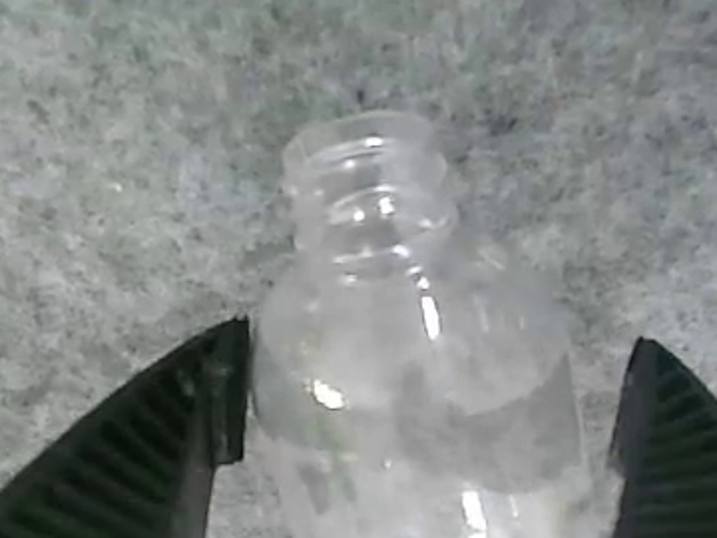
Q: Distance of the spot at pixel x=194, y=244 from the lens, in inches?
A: Approximately 5 inches.
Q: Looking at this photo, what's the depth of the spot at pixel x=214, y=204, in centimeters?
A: Approximately 13 centimeters.
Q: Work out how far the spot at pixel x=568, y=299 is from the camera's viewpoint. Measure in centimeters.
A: Approximately 14 centimeters.
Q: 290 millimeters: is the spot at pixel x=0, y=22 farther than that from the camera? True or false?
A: False.
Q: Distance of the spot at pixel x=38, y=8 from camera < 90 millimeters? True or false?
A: False.
